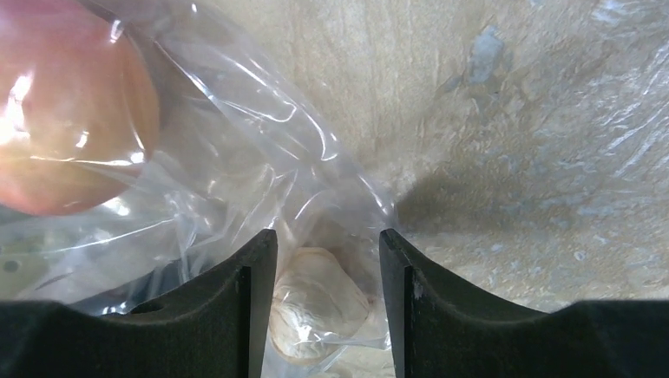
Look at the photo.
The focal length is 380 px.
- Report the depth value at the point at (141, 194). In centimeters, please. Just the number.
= 18
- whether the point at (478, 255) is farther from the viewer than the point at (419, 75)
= Yes
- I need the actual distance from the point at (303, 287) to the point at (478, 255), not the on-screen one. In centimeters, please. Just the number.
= 7
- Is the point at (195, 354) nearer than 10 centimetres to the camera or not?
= Yes
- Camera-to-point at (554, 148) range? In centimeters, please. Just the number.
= 11
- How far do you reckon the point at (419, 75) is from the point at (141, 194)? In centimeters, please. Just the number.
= 14
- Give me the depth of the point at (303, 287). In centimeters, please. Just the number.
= 16
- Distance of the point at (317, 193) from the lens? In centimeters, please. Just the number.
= 16
